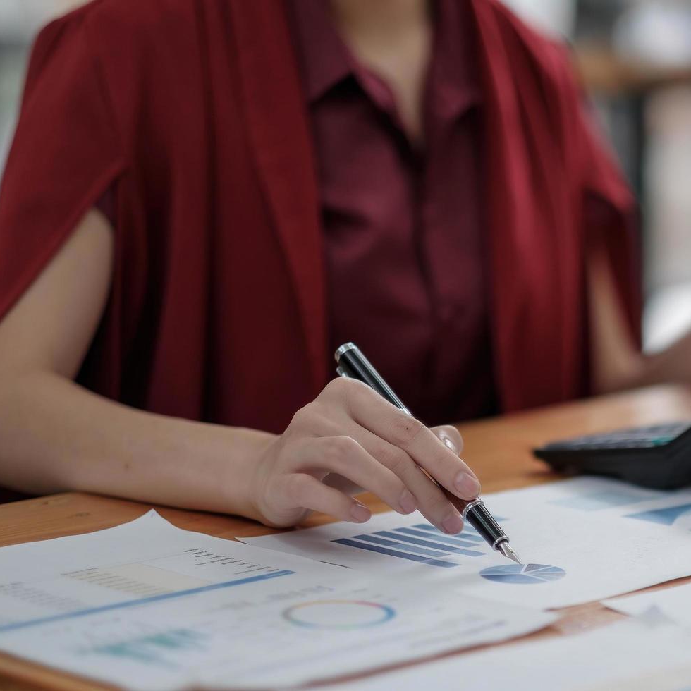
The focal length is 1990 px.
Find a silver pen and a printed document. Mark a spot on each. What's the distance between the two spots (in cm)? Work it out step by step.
Silver pen: at (465, 508), depth ≈ 90.2 cm
Printed document: at (573, 539), depth ≈ 92.0 cm
Offset in the image plane ≈ 5.1 cm
Depth offset = 92.0 - 90.2 = 1.8 cm
Straight-line distance = sqrt(offset in the image plane^2 + depth offset^2) = sqrt(5.1^2 + 1.8^2) = 5.4 cm
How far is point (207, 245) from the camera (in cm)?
120.0
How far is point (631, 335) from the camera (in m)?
1.50
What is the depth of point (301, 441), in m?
0.92
